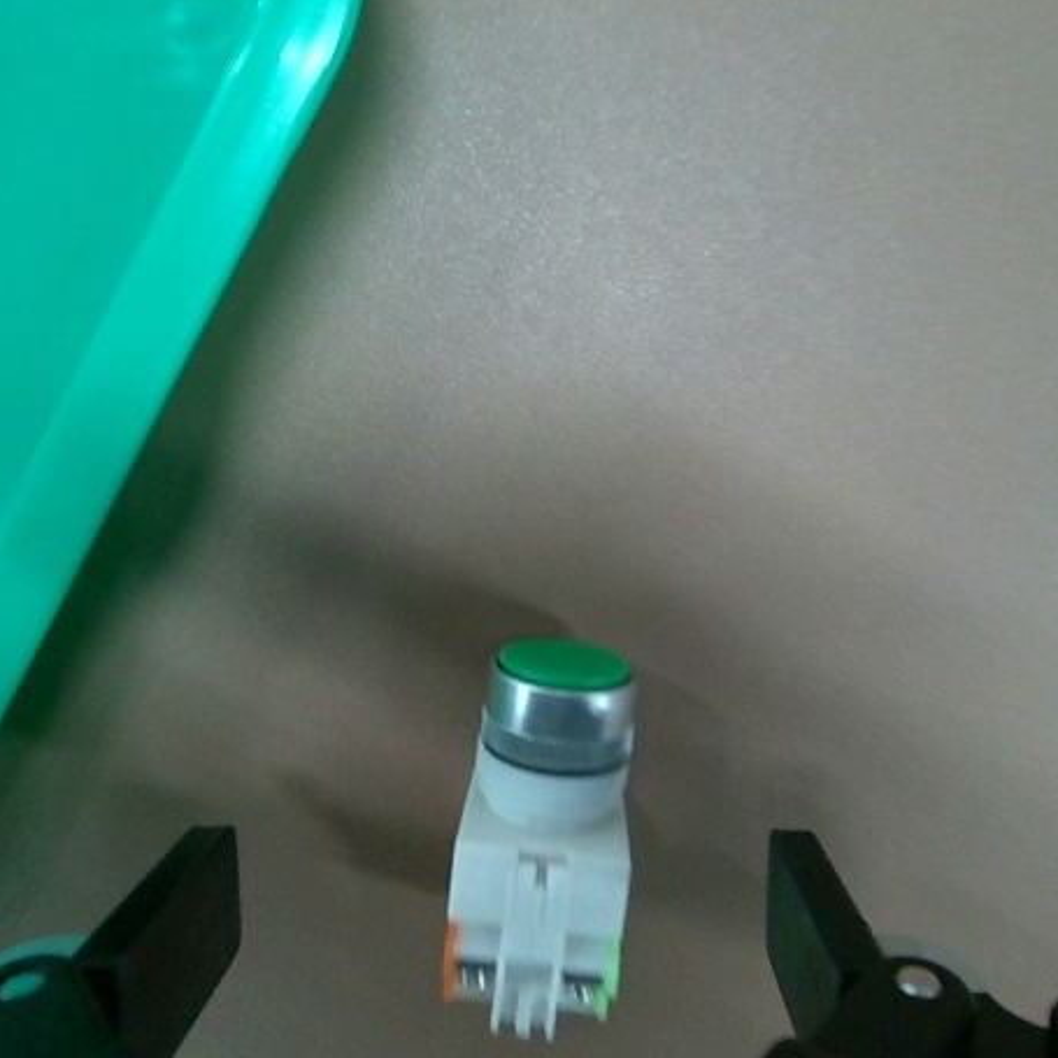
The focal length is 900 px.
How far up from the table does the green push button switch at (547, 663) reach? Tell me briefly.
I'd say 33 millimeters.
